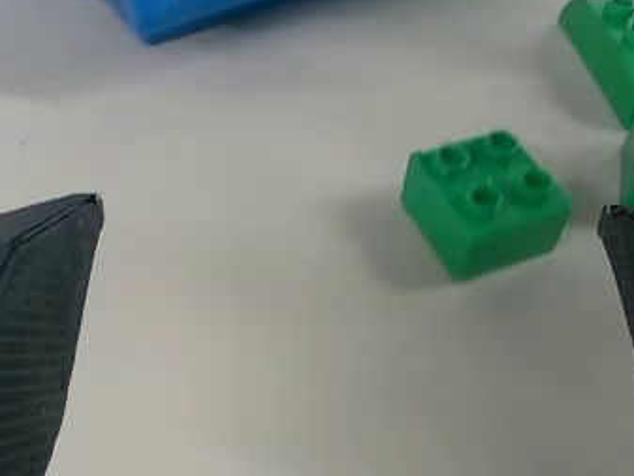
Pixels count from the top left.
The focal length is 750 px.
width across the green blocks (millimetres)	38
